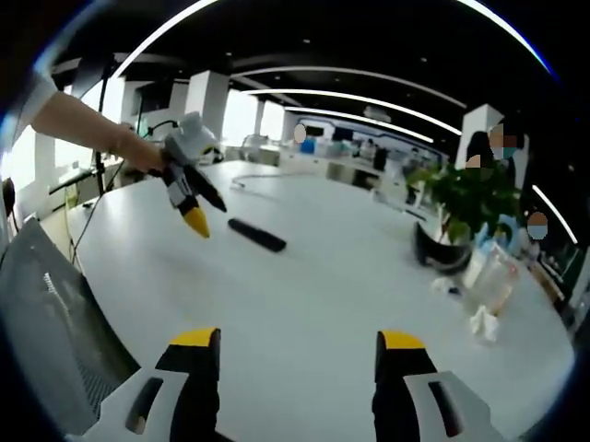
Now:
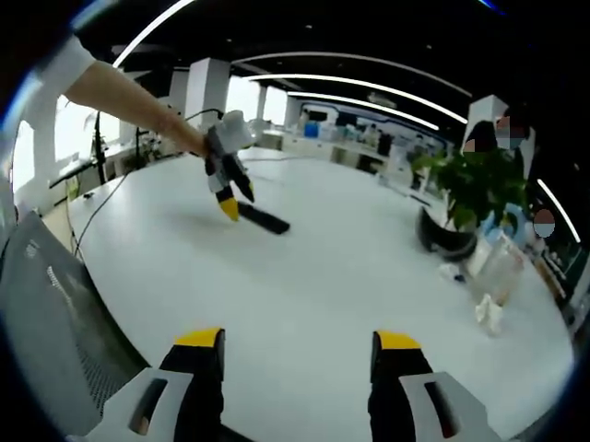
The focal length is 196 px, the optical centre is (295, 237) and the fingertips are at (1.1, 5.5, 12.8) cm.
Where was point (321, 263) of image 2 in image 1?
[317, 279]
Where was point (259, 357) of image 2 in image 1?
[256, 364]
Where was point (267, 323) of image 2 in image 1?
[264, 333]
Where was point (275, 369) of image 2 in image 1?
[272, 376]
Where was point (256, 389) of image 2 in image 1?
[253, 394]
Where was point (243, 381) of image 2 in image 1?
[240, 386]
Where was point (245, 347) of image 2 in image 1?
[242, 356]
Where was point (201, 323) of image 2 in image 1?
[196, 326]
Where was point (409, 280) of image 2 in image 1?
[404, 294]
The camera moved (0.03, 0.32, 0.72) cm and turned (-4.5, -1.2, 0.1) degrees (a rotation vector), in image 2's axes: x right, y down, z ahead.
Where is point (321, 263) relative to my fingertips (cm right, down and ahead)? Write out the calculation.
Same point in image 1: (317, 279)
Lens distortion: small
Without the rotation = (317, 279) rotated by (4.5, 1.2, -0.1) degrees = (321, 263)
Disparity in x = 321 − 321 = 0 px, too small to triangulate
Depth ≈ 30.9 cm
Right of the camera = (x − centre x) × depth / focal length = (321 − 295) × 30.9 / 196 = 4.1 cm
Down from the camera = (y − centre y) × depth / focal length = (263 − 237) × 30.9 / 196 = 4.1 cm
From the fingertips = (right, down, depth) − fingertips = (4.1, 4.1, 30.9) − (1.1, 5.5, 12.8) = (3.0, -1.4, 18.1) cm
Between the fingers? no
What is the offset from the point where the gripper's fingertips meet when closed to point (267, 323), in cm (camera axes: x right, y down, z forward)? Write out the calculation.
Same point in image 1: (264, 333)
Lens distortion: small
Without the rotation = (264, 333) rotated by (4.5, 1.2, -0.1) degrees = (269, 314)
Disparity in y = 314 − 323 = -9 px, too small to triangulate
Depth ≈ 20.6 cm
Right of the camera ≈ -3.1 cm
Down from the camera ≈ 9.8 cm
From the fingertips = (right, down, depth) − fingertips = (-3.1, 9.8, 20.6) − (1.1, 5.5, 12.8) = (-4.2, 4.3, 7.8) cm
Between the fingers? no
